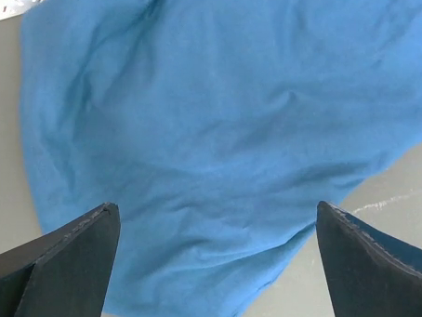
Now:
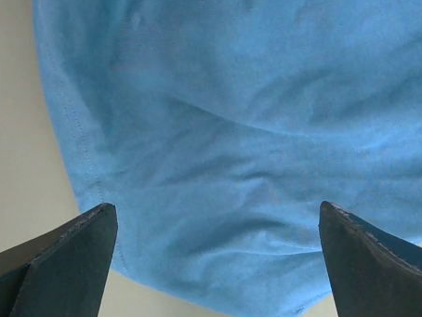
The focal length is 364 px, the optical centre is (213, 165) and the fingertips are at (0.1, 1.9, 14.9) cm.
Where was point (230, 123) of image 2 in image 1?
[161, 170]
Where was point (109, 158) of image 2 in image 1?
[73, 208]
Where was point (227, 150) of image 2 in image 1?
[161, 190]
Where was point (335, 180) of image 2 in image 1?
[238, 200]
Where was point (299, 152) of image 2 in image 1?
[212, 185]
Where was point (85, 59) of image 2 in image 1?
[56, 135]
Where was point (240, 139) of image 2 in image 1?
[169, 182]
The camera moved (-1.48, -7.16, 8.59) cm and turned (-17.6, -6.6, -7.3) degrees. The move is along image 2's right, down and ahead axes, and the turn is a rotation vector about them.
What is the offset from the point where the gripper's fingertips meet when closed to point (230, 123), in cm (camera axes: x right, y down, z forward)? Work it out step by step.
Same point in image 1: (161, 170)
Lens distortion: small
With the camera's turn undone = (161, 170) rotated by (17.6, 6.6, 7.3) degrees = (209, 51)
Parallax in y = 51 − 123 = -72 px
Pixels from centre = 51 − 165 = -114 px
Depth = (focal length × move down − pixels from centre × move ahead) ÷ parallax = (364 × (-7.16) − (-114) × 8.59) ÷ (-72) = (-2606.24 − (-979.26)) ÷ (-72) = -1626.98 ÷ (-72) = 22.6 cm
Right of the camera = (x − centre x) × depth ÷ focal length = (230 − 213) × 22.6 ÷ 364 = 1.1 cm
Down from the camera = (y − centre y) × depth ÷ focal length = (123 − 165) × 22.6 ÷ 364 = -2.6 cm
From the fingertips = (right, down, depth) − fingertips = (1.1, -2.6, 22.6) − (0.1, 1.9, 14.9) = (1.0, -4.5, 7.7) cm
If I closed now, would that point be between the fingertips? no
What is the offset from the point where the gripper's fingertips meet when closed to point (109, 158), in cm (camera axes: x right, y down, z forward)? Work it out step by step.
Same point in image 1: (73, 208)
Lens distortion: small
With the camera's turn undone = (73, 208) rotated by (17.6, 6.6, 7.3) degrees = (120, 80)
Parallax in y = 80 − 158 = -78 px
Pixels from centre = 80 − 165 = -85 px
Depth = (focal length × move down − pixels from centre × move ahead) ÷ parallax = (364 × (-7.16) − (-85) × 8.59) ÷ (-78) = (-2606.24 − (-730.15)) ÷ (-78) = -1876.09 ÷ (-78) = 24.1 cm
Right of the camera = (x − centre x) × depth ÷ focal length = (109 − 213) × 24.1 ÷ 364 = -6.9 cm
Down from the camera = (y − centre y) × depth ÷ focal length = (158 − 165) × 24.1 ÷ 364 = -0.5 cm
From the fingertips = (right, down, depth) − fingertips = (-6.9, -0.5, 24.1) − (0.1, 1.9, 14.9) = (-7.0, -2.4, 9.2) cm
If I closed now, would that point be between the fingertips? no
